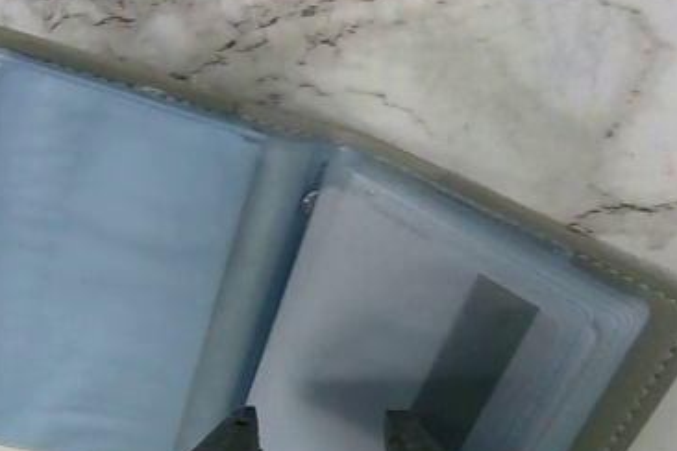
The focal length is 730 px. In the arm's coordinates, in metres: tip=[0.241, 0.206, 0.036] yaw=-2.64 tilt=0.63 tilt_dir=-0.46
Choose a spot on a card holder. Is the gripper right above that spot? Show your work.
Card holder: pixel (152, 255)
Spot straight below the gripper: (340, 409)
Offset right in the picture ~ -0.036 m
Offset up in the picture ~ 0.034 m
Picture right, in the arm's axes = (cos(yaw), sin(yaw)) = (cos(-2.64), sin(-2.64)) = (-0.877, -0.481)
Picture up, in the arm's axes = (-sin(yaw), cos(yaw)) = (0.481, -0.877)
Move = offset right * picture right + offset up * picture up = -0.036 * (-0.877, -0.481) + 0.034 * (0.481, -0.877) = (0.048, -0.013) m
New position = tip + move = (0.241, 0.206) + (0.048, -0.013) = (0.289, 0.193) m
Length of the move = sqrt(0.048**2 + (-0.013)**2) = 0.050 m
Lined up (within 0.02 m)? 0.050 >= 0.02, so no
